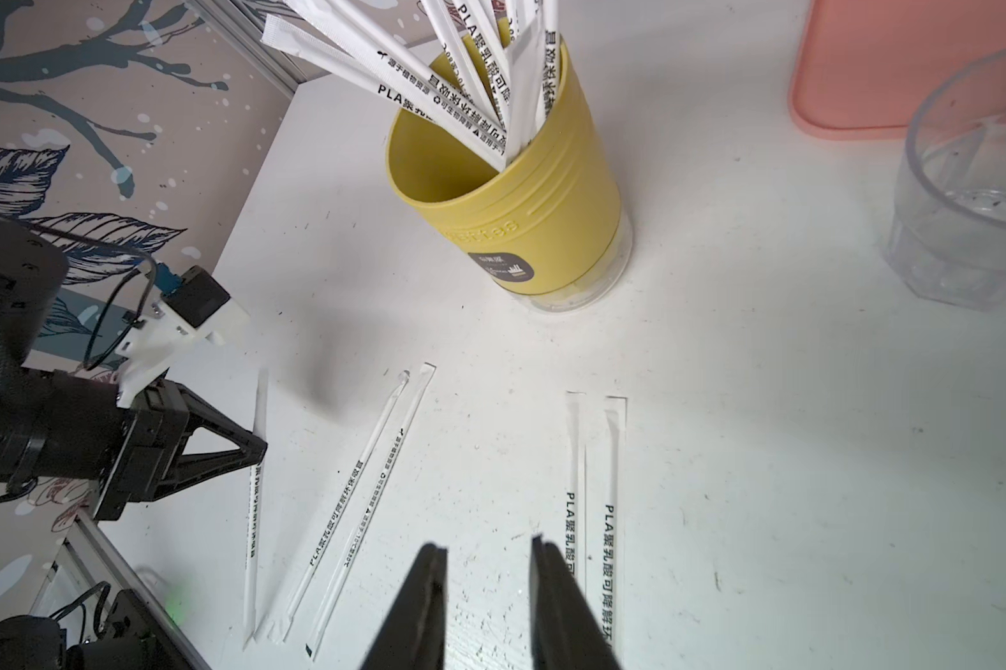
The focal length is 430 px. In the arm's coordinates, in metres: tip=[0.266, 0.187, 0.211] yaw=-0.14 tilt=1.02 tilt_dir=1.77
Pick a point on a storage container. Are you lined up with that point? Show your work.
Storage container: pixel (523, 206)
Going straight down, the gripper lands at: (649, 556)
Gap right in the image ≈ -0.014 m
Gap up in the image ≈ 0.150 m
Image right, in the arm's axes = (cos(yaw), sin(yaw)) = (cos(-0.14), sin(-0.14)) = (0.990, -0.140)
Image up, in the arm's axes = (-sin(yaw), cos(yaw)) = (0.140, 0.990)
Move = gap right * image right + gap up * image up = -0.014 * (0.990, -0.140) + 0.150 * (0.140, 0.990) = (0.007, 0.150) m
Target = tip + move = (0.266, 0.187) + (0.007, 0.150) = (0.273, 0.337) m
Length of the move = sqrt(0.007^2 + 0.150^2) = 0.150 m
Lined up (within 0.02 m)? 0.150 >= 0.02, so no
